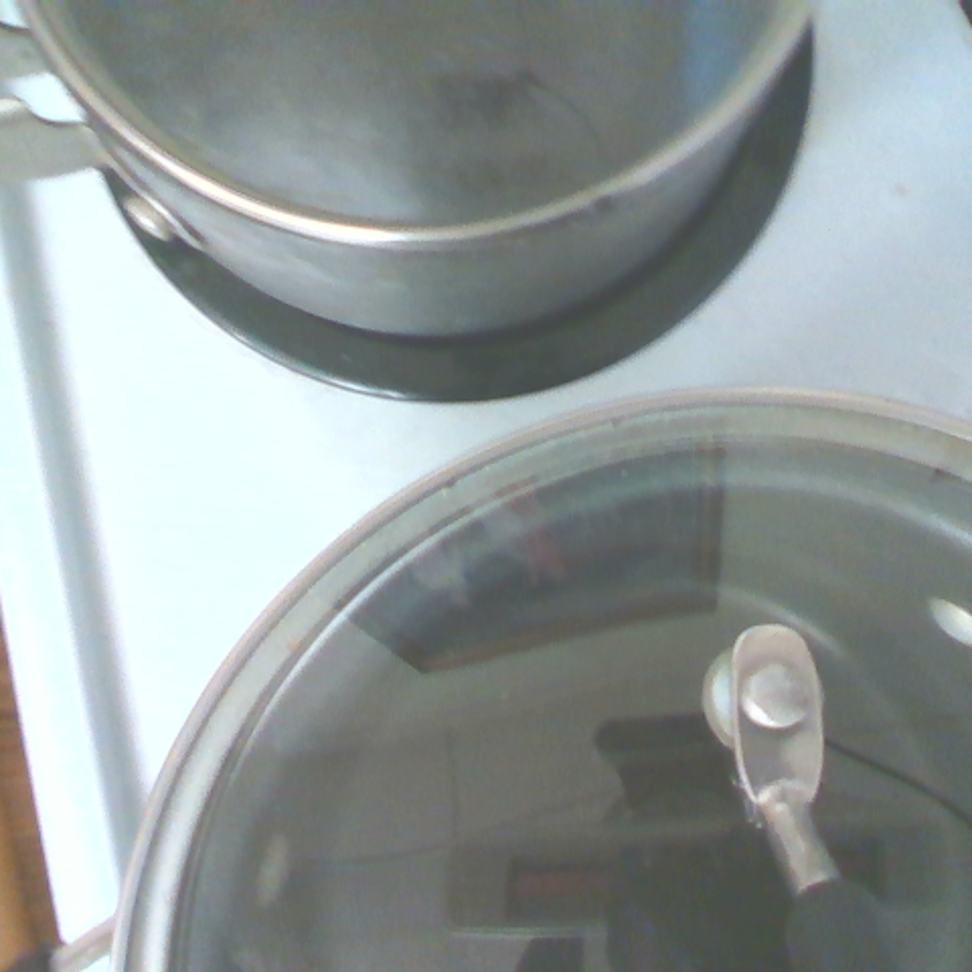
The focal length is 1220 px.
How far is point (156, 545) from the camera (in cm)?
32.1
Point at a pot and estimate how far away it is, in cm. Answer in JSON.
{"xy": [294, 156], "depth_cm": 24.0}
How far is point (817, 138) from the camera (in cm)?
34.0
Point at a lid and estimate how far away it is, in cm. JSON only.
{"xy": [284, 116], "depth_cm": 24.3}
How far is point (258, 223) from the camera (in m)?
0.24
